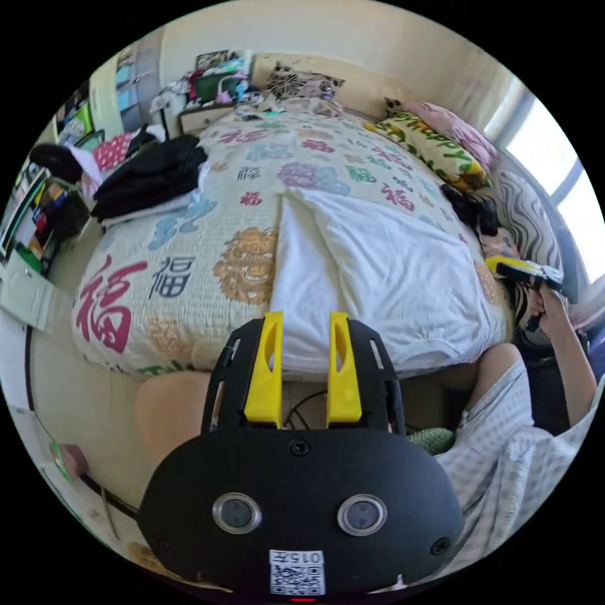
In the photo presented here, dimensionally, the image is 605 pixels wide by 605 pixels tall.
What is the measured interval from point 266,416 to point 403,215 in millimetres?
505

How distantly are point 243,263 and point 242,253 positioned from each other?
0.073ft

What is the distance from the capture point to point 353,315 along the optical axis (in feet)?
0.859

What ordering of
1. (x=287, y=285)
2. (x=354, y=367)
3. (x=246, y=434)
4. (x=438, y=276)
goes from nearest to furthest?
(x=246, y=434) < (x=354, y=367) < (x=287, y=285) < (x=438, y=276)

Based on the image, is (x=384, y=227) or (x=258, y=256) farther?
(x=384, y=227)

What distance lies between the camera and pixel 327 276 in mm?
276

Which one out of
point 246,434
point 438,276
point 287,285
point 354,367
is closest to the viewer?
point 246,434

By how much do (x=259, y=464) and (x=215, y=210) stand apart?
1.261ft

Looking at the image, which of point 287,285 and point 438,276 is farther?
point 438,276

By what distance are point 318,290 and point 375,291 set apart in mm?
95

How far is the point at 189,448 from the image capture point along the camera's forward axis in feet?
0.134

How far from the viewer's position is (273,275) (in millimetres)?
262

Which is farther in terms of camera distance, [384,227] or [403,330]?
[384,227]

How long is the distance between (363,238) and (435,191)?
0.609 m

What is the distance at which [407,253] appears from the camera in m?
0.322

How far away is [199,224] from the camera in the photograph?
0.272 metres

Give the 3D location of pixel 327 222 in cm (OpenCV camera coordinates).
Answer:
(4.3, -16.4, 31.1)

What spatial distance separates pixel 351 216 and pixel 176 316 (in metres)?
0.370

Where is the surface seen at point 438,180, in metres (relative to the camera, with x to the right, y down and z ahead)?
(0.705, -0.678, 0.615)

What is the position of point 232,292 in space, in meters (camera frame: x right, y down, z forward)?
(-0.101, -0.024, 0.237)

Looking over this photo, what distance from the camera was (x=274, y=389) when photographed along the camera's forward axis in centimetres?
7.1

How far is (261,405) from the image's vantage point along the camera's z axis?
0.064m

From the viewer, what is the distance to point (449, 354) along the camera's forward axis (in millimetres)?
282
